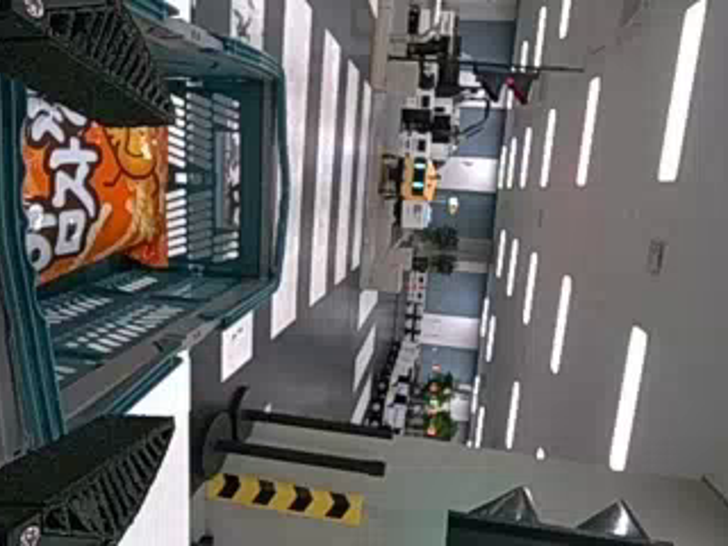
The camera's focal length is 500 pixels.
Query: Is point 324,244 or point 574,522 the nearer one?
(A) point 324,244 (B) point 574,522
Result: (B) point 574,522
Query: Tell me the distance from the camera to point 692,444.
(A) 653 centimeters (B) 300 centimeters
Result: (B) 300 centimeters
Query: Tell me the distance from the viewpoint to point 437,301.
(A) 920 centimeters (B) 1289 centimeters
Result: (B) 1289 centimeters
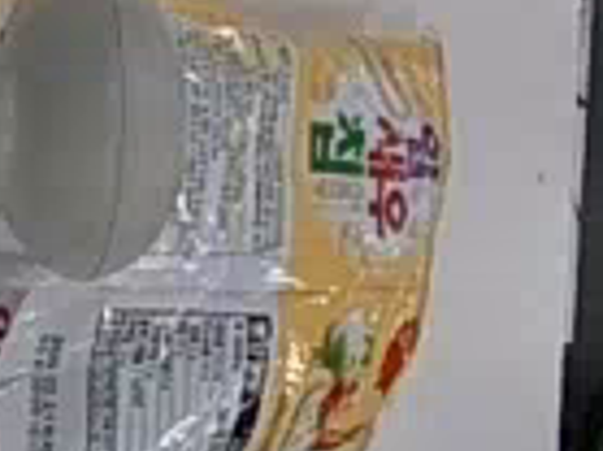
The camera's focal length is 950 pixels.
Query: Is point 444,383 or the yellow bag at 375,162 the nearer one?
(A) the yellow bag at 375,162 (B) point 444,383
Result: (A) the yellow bag at 375,162
Query: Tell me the distance from the camera to point 340,80.
(A) 16 centimeters (B) 34 centimeters (C) 23 centimeters
Result: (B) 34 centimeters
Query: Tell me the distance from the viewpoint to point 84,388.
(A) 60 centimeters (B) 28 centimeters (C) 13 centimeters (D) 6 centimeters
Result: (B) 28 centimeters
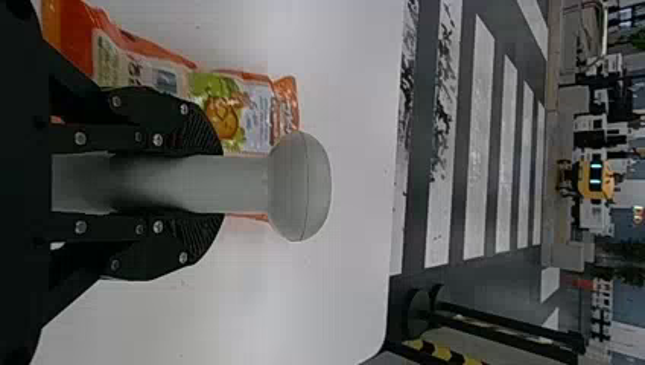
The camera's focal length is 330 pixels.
Query: Is point 603,260 or the orange bag at 235,107 the nearer one?
(A) the orange bag at 235,107 (B) point 603,260
Result: (A) the orange bag at 235,107
Query: Tell me the distance from the camera to point 490,269.
(A) 71 centimeters (B) 203 centimeters (C) 344 centimeters (D) 120 centimeters
Result: (C) 344 centimeters
Query: Tell me the distance from the viewpoint to point 224,301.
(A) 35 centimeters (B) 62 centimeters
Result: (A) 35 centimeters
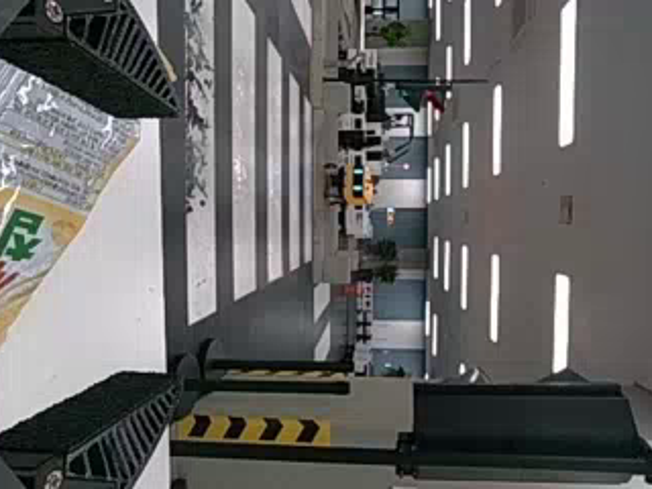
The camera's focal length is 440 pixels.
Query: Is point 221,369 or point 571,418 the nearer one?
(A) point 221,369 (B) point 571,418
Result: (B) point 571,418
Query: Tell me the distance from the camera to the bag at 58,151.
(A) 11 centimeters (B) 22 centimeters (C) 42 centimeters
Result: (C) 42 centimeters
Query: Tell me the distance from the viewpoint to point 333,227.
(A) 454 centimeters (B) 258 centimeters (C) 1403 centimeters (D) 798 centimeters
Result: (D) 798 centimeters
